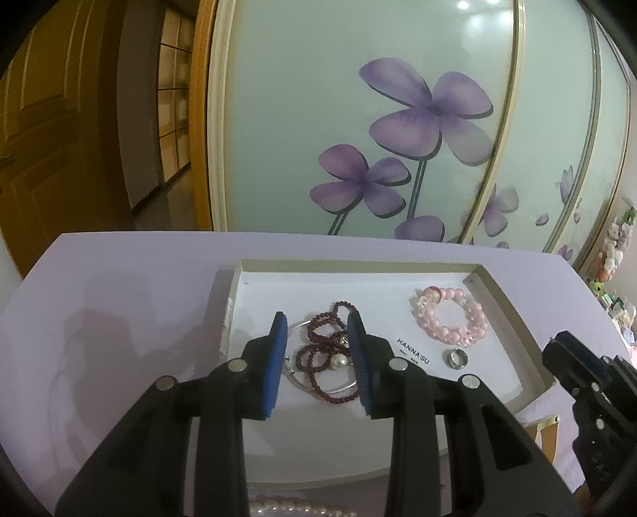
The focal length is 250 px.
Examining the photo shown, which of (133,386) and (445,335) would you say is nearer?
(133,386)

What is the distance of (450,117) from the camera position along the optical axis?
0.512 metres

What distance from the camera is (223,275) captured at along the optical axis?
0.792 feet

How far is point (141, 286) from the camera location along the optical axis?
0.210m

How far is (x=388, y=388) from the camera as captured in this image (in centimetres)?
7.0

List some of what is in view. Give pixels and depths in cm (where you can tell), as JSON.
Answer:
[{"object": "dark red bead necklace", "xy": [323, 346]}, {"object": "white pearl bracelet", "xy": [299, 509]}, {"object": "shallow white tray", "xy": [506, 302], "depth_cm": 22.2}, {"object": "pink bead bracelet", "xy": [452, 322]}, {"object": "silver ring", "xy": [456, 358]}]

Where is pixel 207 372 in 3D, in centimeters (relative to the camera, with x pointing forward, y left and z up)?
(15.7, 8.3, -8.5)

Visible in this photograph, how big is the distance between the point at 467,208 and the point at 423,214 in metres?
0.181

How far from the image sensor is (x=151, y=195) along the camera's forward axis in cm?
188.4

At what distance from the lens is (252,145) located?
53.1 centimetres

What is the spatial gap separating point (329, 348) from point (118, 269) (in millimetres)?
257

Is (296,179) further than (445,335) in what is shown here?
Yes

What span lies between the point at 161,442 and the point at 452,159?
0.782 m

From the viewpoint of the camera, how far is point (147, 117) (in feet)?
4.791

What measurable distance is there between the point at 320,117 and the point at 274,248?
391 millimetres

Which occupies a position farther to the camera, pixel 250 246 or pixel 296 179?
pixel 296 179

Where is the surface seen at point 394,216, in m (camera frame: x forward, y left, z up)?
(0.702, -0.232, 0.131)

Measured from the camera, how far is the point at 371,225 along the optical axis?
0.715 meters
